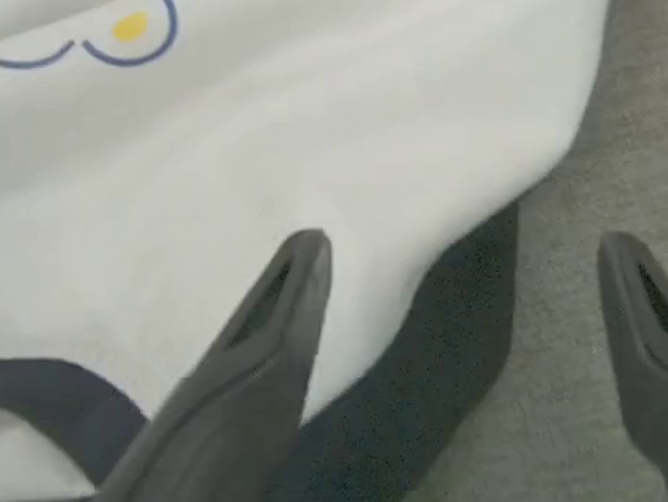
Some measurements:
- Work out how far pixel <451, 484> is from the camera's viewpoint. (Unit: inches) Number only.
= 6
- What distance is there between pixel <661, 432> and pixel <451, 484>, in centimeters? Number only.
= 7
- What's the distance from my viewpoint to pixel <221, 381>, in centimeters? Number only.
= 8
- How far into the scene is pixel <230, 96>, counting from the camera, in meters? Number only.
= 0.16
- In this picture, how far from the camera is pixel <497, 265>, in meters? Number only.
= 0.14
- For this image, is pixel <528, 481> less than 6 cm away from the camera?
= Nope
